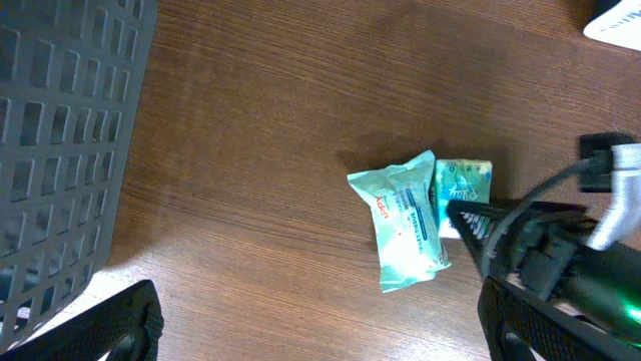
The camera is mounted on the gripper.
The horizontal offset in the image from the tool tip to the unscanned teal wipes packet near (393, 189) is 0.07 meters to the right.
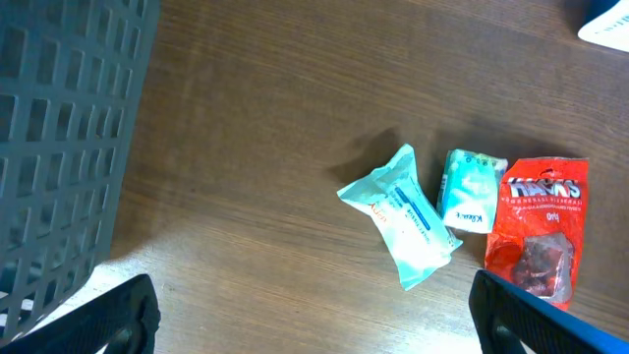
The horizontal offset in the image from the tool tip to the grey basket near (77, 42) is 0.16 meters to the left.
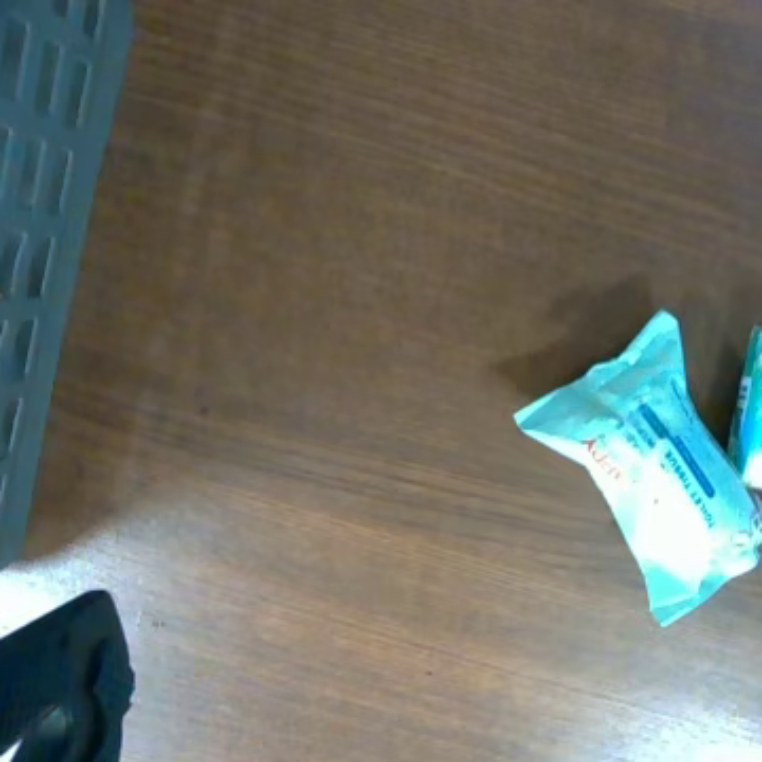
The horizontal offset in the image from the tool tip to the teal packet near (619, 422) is 0.07 meters to the right.
